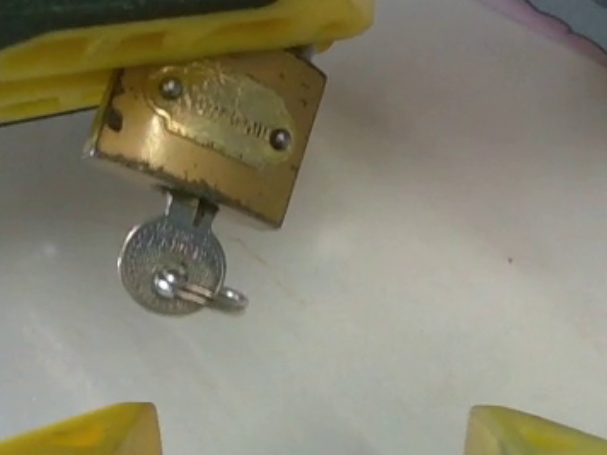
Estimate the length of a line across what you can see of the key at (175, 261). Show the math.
Real size ≈ 1.5 cm
Endpoints: (122, 278), (221, 247)
Size in the image = √((221 - 122)² + (278 - 247)²) = 104 px
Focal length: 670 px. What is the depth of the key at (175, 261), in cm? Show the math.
Depth = focal length × real size / size in the image = 670 × 1.5 / 104 = 9.7 cm
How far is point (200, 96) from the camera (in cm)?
9.3
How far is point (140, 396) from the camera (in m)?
0.14
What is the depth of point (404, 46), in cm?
14.5
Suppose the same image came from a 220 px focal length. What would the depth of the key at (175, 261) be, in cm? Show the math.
Depth = focal length × real size / size in the image = 220 × 1.5 / 104 = 3.2 cm
